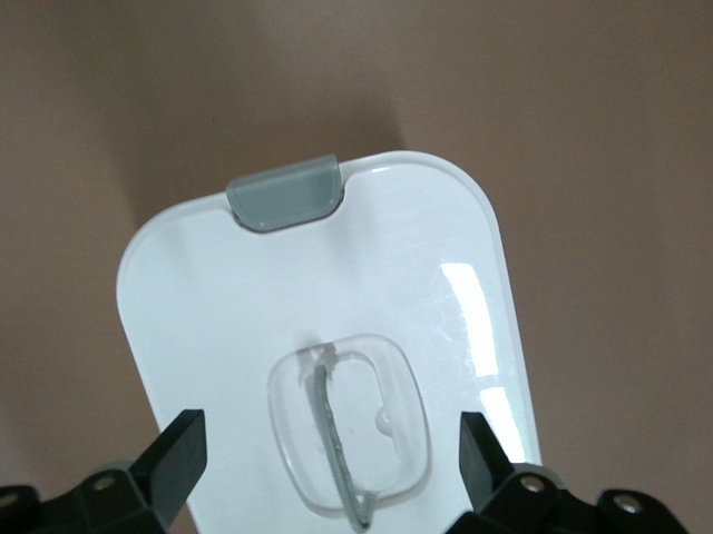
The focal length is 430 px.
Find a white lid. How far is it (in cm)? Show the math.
Position in the image: (334, 288)
Opposite edges: (152, 407), (516, 317)
Span in pixels = sqrt((516 - 152)**2 + (407 - 317)**2) = 375 px
Actual span ~ 23.8 cm
Distance from the camera = focal length * actual span / span in pixels = 430 * 23.8 / 375 = 27.3 cm
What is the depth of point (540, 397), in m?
0.449
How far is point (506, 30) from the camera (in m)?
0.382
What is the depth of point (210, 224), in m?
0.245
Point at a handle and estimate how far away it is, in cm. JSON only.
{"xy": [332, 437], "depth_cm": 27.9}
